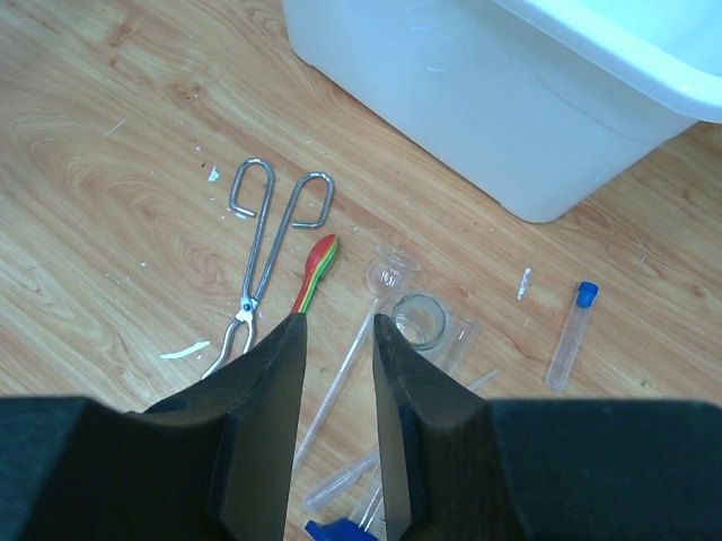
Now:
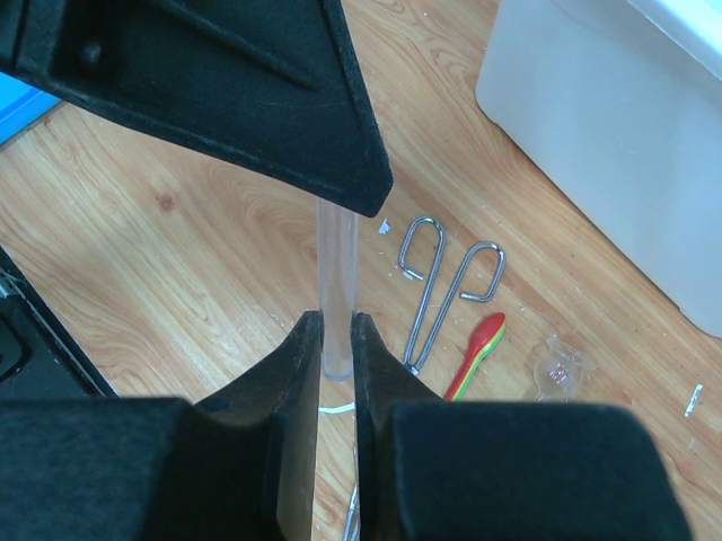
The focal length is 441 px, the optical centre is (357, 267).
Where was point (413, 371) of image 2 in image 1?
[253, 302]
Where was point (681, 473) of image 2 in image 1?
[521, 351]
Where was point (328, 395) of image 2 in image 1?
[172, 341]
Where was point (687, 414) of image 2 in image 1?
[520, 296]
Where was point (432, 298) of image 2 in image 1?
[266, 232]
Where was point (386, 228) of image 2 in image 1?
[215, 175]
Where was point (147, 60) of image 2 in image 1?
moved
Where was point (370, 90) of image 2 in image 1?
[189, 53]
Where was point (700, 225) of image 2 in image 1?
[469, 106]
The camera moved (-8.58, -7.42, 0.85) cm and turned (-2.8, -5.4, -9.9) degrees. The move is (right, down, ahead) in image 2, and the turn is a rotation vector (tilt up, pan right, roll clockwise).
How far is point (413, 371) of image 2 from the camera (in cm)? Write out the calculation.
In image 1: (253, 302)
Lens distortion: small
With the camera's turn undone = (253, 302) rotated by (2.8, 5.4, 9.9) degrees = (293, 266)
Disparity in x = 293 - 413 = -120 px
Pixels from centre = 293 - 357 = -64 px
Depth = (focal length · move right - pixels from centre · move ahead) / disparity = (441 · (-8.58) - (-64) · 0.85) / (-120) = (-3783.78 - (-54.4)) / (-120) = -3729.38 / (-120) = 31.1 cm
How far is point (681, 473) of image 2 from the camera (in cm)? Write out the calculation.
In image 1: (521, 351)
Lens distortion: small
With the camera's turn undone = (521, 351) rotated by (2.8, 5.4, 9.9) degrees = (552, 363)
Disparity in x = 552 - 681 = -129 px
Pixels from centre = 552 - 357 = 195 px
Depth = (focal length · move right - pixels from centre · move ahead) / disparity = (441 · (-8.58) - 195 · 0.85) / (-129) = (-3783.78 - 165.75) / (-129) = -3949.53 / (-129) = 30.6 cm
